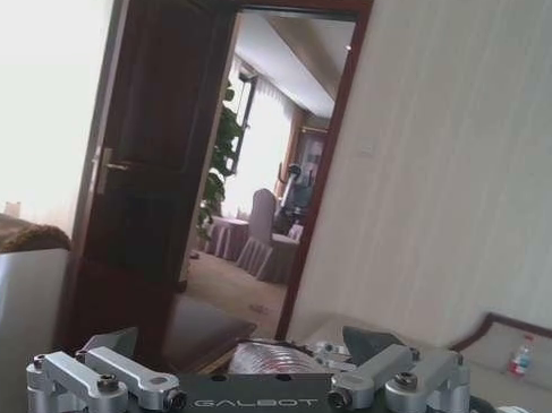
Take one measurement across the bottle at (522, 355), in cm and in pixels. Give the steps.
True size ≈ 19.7 cm
Edges: (514, 374), (531, 335)
Apparent size = √((531 − 514)² + (374 − 335)²) = 43 px
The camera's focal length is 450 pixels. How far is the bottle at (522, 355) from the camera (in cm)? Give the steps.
Depth = focal length × true size ÷ apparent size = 450 × 19.7 ÷ 43 = 206.2 cm
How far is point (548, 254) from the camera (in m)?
1.94
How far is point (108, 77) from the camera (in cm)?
214.5
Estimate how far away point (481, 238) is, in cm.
205.7
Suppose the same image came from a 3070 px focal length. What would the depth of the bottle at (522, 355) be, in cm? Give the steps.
Depth = focal length × true size ÷ apparent size = 3070 × 19.7 ÷ 43 = 1406.5 cm
